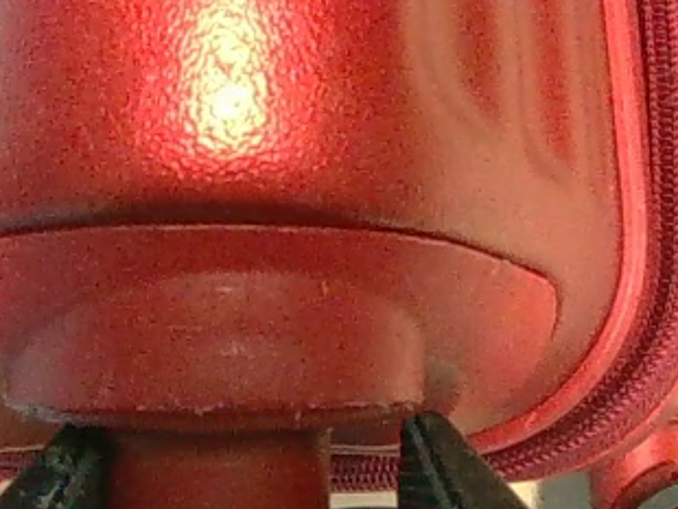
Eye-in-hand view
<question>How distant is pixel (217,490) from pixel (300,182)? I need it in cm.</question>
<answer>It's about 3.0 centimetres.</answer>
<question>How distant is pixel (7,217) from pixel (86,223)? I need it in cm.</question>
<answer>It's about 0.8 centimetres.</answer>
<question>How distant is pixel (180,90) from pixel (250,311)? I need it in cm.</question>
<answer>It's about 2.2 centimetres.</answer>
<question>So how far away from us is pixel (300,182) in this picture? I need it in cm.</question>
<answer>8.0 centimetres, roughly.</answer>
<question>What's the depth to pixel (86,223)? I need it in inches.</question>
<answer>Somewhere near 3.1 inches.</answer>
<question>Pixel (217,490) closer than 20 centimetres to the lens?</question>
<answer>yes</answer>
